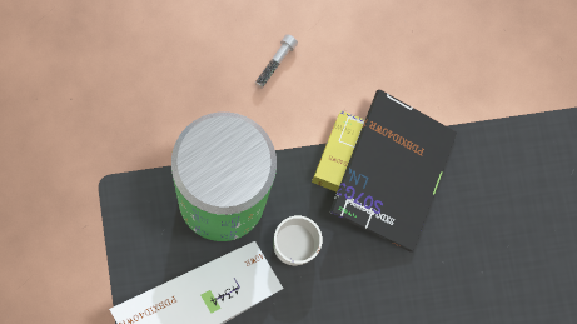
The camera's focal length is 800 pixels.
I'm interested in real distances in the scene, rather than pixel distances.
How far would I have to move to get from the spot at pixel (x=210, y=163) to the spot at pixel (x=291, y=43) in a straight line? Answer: 17.7 centimeters
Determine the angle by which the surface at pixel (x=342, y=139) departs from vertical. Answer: 90 deg
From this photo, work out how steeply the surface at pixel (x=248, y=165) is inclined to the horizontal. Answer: 0 deg
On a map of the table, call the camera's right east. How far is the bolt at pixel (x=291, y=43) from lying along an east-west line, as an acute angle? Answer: 56 deg
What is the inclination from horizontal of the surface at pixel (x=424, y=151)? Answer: 20 deg
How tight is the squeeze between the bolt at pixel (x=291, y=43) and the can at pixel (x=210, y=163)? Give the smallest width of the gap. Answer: 6.0 centimeters
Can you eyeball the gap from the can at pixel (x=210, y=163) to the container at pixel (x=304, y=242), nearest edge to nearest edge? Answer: 1.5 centimeters
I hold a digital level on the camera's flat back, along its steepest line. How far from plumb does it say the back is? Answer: 75 deg
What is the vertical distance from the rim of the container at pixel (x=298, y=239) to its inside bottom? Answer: 2.4 centimeters
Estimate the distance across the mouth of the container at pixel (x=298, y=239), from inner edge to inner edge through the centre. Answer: 3.2 centimeters
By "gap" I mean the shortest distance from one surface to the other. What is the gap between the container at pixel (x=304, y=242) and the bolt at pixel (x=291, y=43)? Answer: 10.8 centimeters
